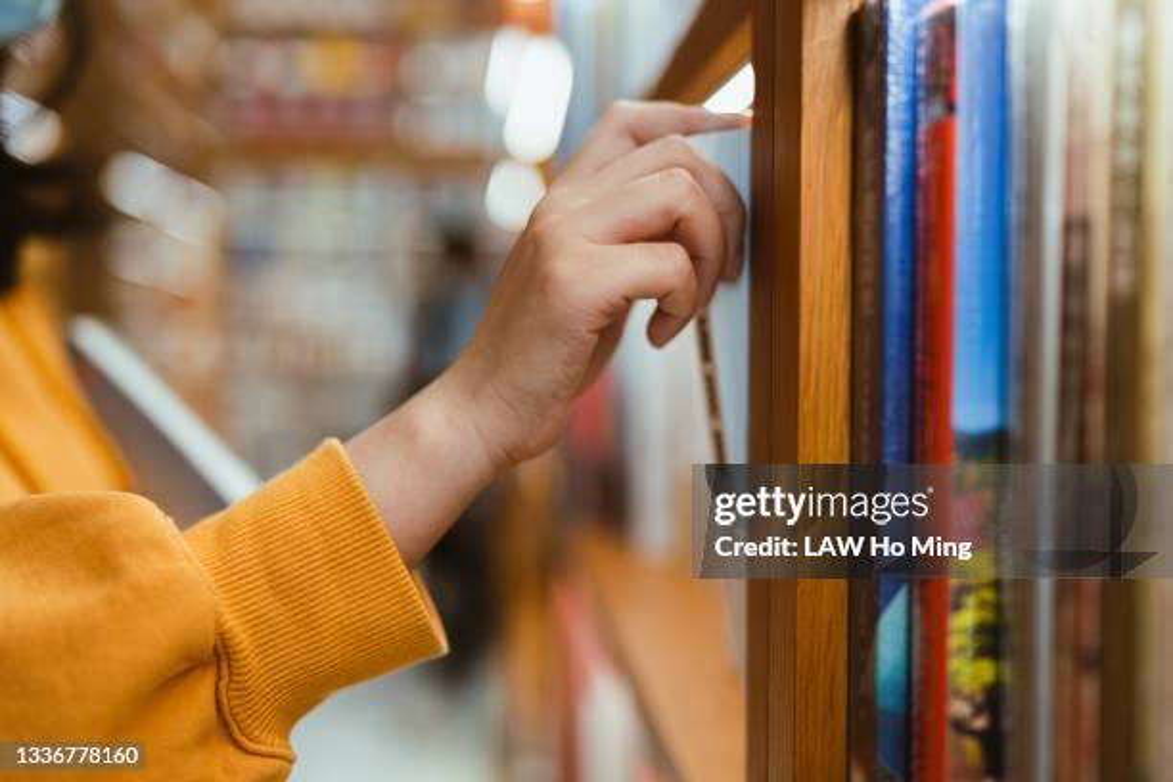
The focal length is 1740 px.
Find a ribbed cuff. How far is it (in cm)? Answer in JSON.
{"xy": [307, 598], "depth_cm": 70.5}
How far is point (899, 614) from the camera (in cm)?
66.3
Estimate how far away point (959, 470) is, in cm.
64.8
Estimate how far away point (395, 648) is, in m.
0.722
